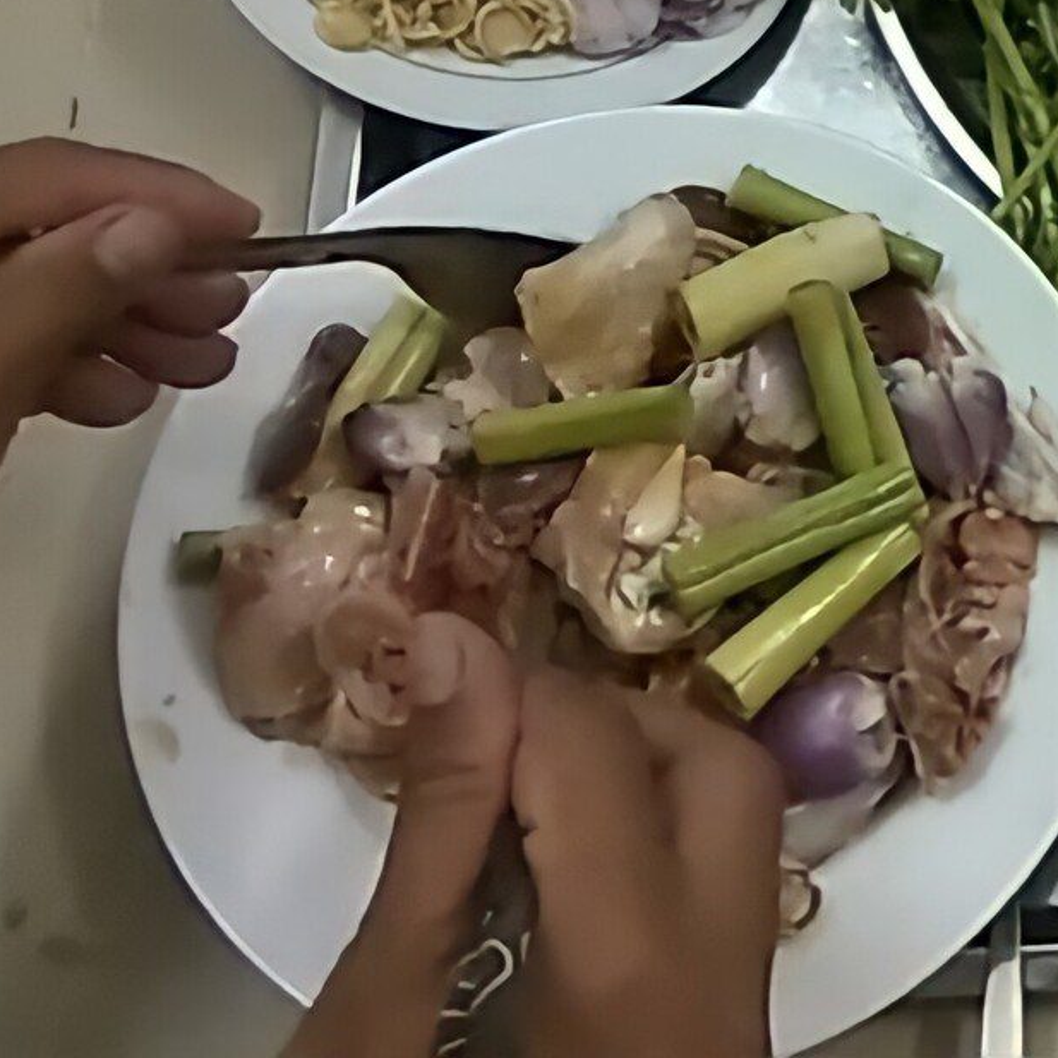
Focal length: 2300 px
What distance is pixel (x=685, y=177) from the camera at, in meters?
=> Approximately 0.623 m.
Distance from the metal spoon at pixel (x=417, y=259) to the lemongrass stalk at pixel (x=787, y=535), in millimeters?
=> Approximately 125 mm.
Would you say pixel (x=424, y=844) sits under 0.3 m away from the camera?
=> No.
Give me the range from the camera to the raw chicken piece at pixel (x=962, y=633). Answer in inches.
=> Approximately 22.3 in.
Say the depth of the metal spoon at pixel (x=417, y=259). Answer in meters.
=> Approximately 0.611 m.
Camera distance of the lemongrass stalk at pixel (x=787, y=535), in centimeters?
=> Approximately 57.1 cm.
